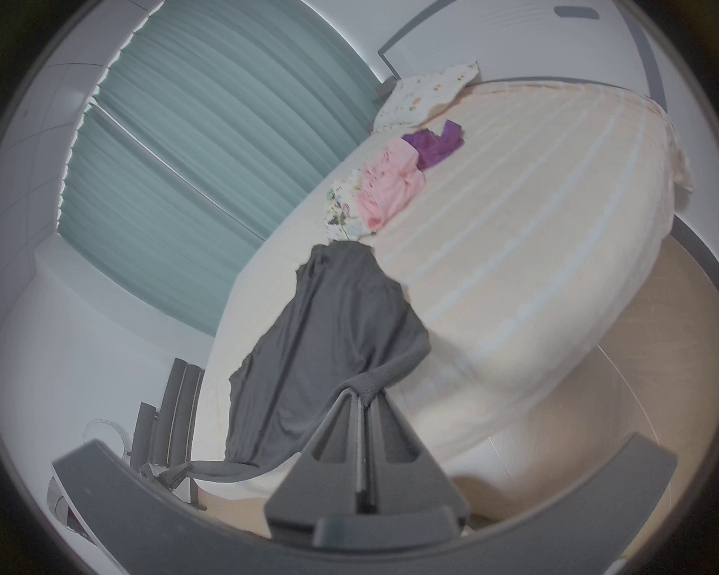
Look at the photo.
The image puts point (x=313, y=361) at a depth of 13.4 in.
Given point (x=318, y=343) and point (x=539, y=304), the farther one from the lens is point (x=318, y=343).
The camera sees point (x=198, y=356) at a depth of 76.2 in.
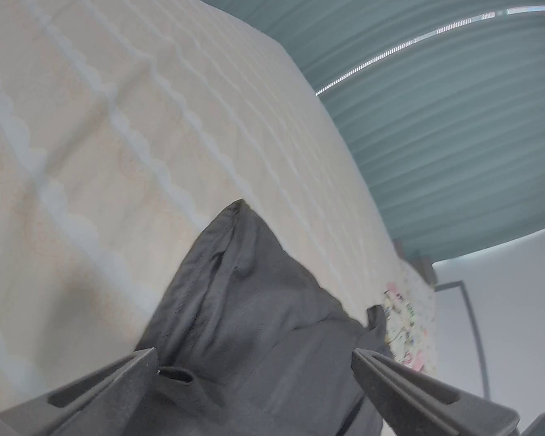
The image puts point (x=122, y=87) at a depth of 5.8 in.
Given point (x=338, y=99) and point (x=208, y=397), the farther one from the lens is point (x=338, y=99).
The camera sees point (x=261, y=419) at a depth of 4.8 in.
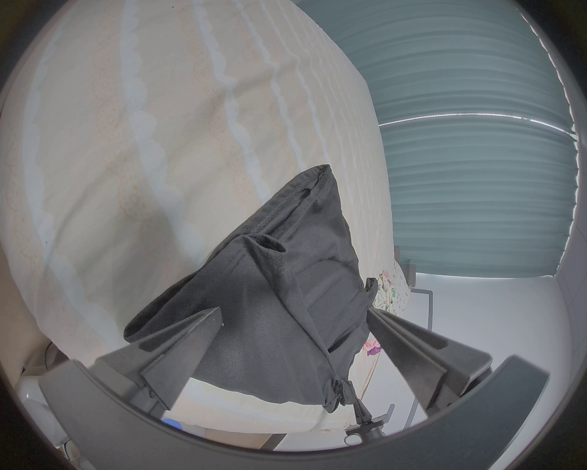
The image puts point (x=320, y=257) at a depth of 8.0 in.
Given point (x=386, y=137) and point (x=418, y=295), the farther one from the lens is point (x=418, y=295).
The camera sees point (x=326, y=126) at a depth of 9.5 in.
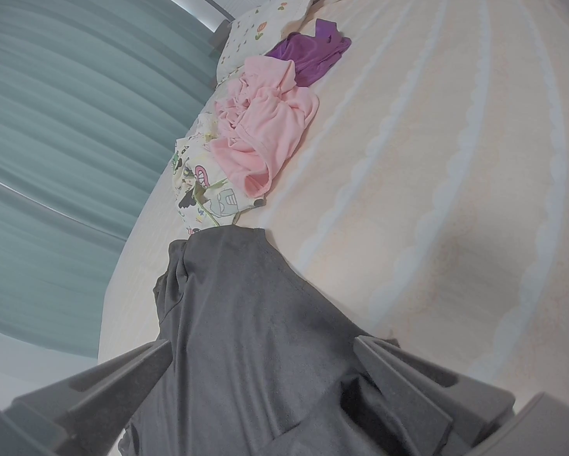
The image puts point (x=202, y=317) at a depth of 8.7 in.
Given point (x=156, y=119) and point (x=279, y=196), the farther one from the lens is point (x=156, y=119).
The camera sees point (x=391, y=285) at a depth of 5.0 in.
